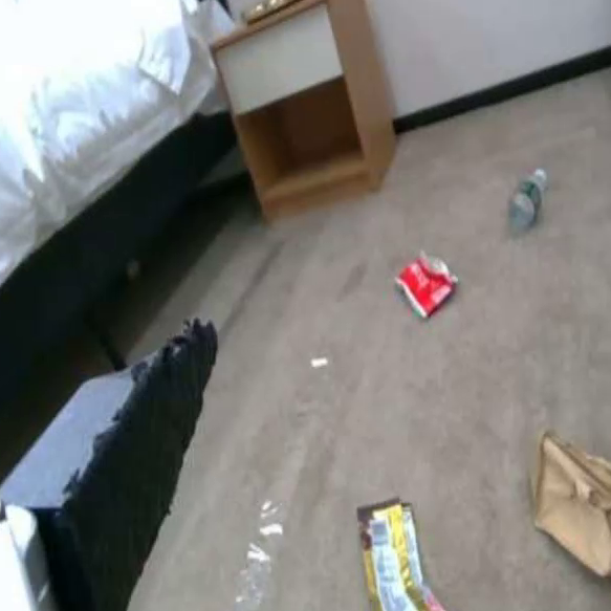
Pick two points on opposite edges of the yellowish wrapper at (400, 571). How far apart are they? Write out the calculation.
True size: about 7.1 cm
Edge pixels: (367, 584), (421, 564)
Apparent size = sqrt((421 - 367)^2 + (584 - 564)^2) = 58 px
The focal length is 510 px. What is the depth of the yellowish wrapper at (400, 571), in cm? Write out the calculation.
Depth = focal length * true size / apparent size = 510 * 7.1 / 58 = 62.4 cm
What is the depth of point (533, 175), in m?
1.198
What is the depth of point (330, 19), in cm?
139.6
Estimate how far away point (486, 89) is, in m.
1.763
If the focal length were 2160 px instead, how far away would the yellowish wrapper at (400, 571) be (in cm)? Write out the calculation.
Depth = focal length * true size / apparent size = 2160 * 7.1 / 58 = 264.4 cm
